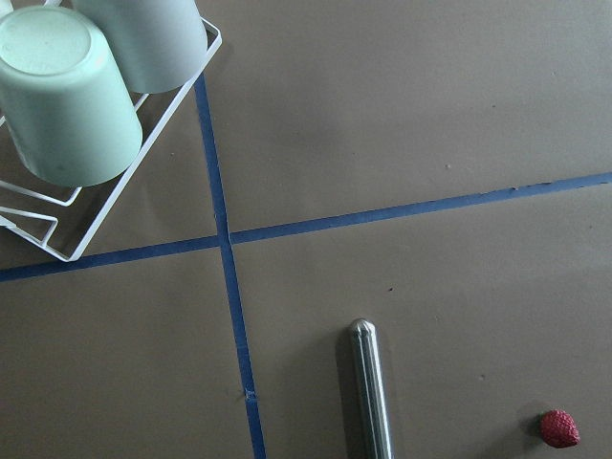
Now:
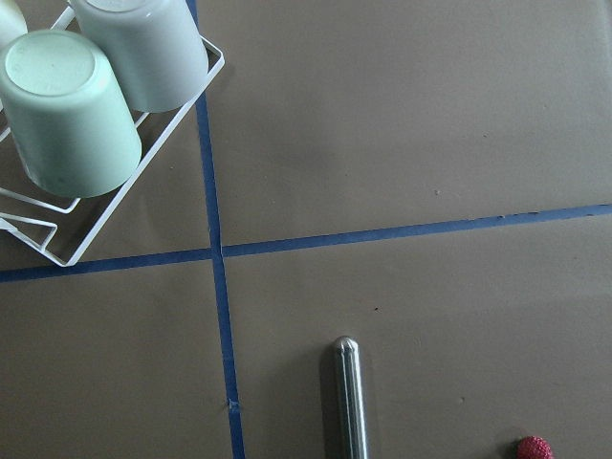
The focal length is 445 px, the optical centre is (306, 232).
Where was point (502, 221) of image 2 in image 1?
[515, 193]
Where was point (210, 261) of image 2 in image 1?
[218, 249]
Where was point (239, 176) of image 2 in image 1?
[243, 159]
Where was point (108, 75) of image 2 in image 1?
[105, 51]
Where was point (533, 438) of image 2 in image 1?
[555, 412]
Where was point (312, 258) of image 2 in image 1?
[322, 241]
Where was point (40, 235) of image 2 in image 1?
[40, 230]
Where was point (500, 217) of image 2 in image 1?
[513, 189]
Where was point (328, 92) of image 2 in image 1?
[331, 67]
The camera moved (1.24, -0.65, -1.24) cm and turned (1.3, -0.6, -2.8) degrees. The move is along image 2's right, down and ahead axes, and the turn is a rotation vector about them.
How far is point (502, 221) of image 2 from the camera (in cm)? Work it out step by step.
Same point in image 1: (515, 193)
Lens distortion: small
Corrected for the turn = (515, 193) rotated by (-1.3, 0.6, 2.8) degrees = (522, 213)
Shift in x = 522 - 502 = 20 px
Pixels from centre = 522 - 306 = 216 px
Depth = (focal length · move right - pixels from centre · move ahead) / shift = (445 · 1.24 - 216 · (-1.24)) / 20 = (551.8 - (-267.84)) / 20 = 819.64 / 20 = 41.0 cm
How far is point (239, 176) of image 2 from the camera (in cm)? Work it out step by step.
Same point in image 1: (243, 159)
Lens distortion: small
Corrected for the turn = (243, 159) rotated by (-1.3, 0.6, 2.8) degrees = (251, 167)
Shift in x = 251 - 239 = 12 px
Pixels from centre = 251 - 306 = -55 px
Depth = (focal length · move right - pixels from centre · move ahead) / shift = (445 · 1.24 - (-55) · (-1.24)) / 12 = (551.8 - 68.2) / 12 = 483.6 / 12 = 40.3 cm
